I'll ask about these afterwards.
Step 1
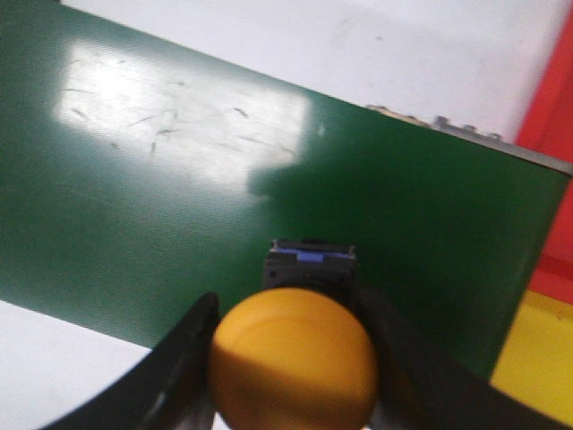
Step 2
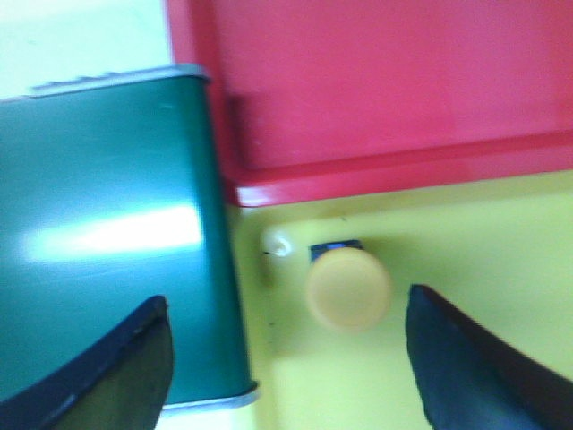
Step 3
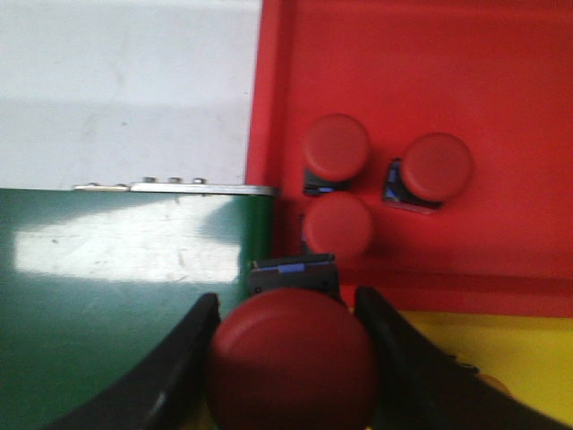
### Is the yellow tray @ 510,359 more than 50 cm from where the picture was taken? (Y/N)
N

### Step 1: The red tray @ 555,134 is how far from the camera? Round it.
28 cm from the camera.

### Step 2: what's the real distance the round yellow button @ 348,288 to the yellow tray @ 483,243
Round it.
Looks like 12 cm.

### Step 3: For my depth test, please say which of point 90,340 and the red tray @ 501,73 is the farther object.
The red tray @ 501,73, it's more distant.

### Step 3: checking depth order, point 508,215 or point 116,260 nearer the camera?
It looks like point 116,260 is nearer.

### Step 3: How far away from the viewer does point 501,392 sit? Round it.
Roughly 7 cm from the viewpoint.

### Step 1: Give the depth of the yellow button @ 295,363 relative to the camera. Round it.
That's 9 cm.

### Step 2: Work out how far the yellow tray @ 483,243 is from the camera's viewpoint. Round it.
Looks like 26 cm.

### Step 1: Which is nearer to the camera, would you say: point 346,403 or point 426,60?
That would be point 346,403.

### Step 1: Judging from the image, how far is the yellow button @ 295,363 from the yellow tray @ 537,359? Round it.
I get 27 cm.

